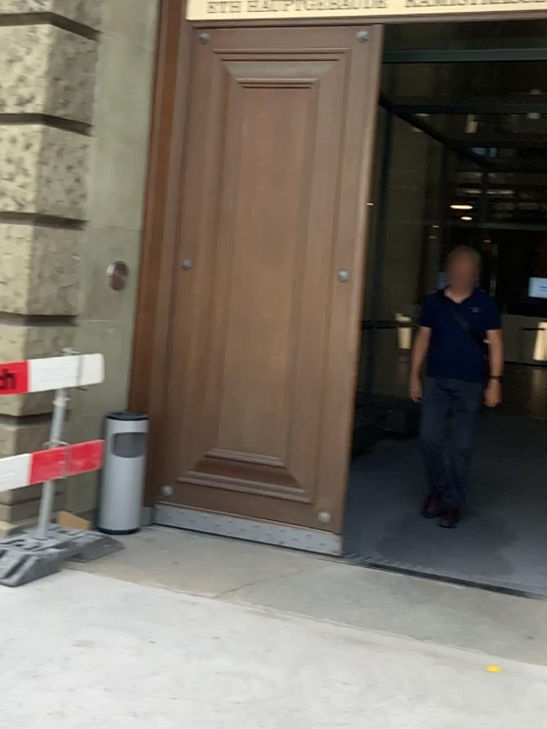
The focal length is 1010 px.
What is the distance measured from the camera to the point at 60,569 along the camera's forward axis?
190 inches

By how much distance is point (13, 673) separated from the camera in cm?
375

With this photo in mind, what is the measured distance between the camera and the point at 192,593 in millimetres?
4598

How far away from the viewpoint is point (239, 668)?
12.7ft

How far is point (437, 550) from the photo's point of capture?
16.5 ft

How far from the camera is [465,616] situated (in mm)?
4426

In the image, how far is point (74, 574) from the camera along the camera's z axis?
4783 mm

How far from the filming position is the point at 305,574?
4867mm

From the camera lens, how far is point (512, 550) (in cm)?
503
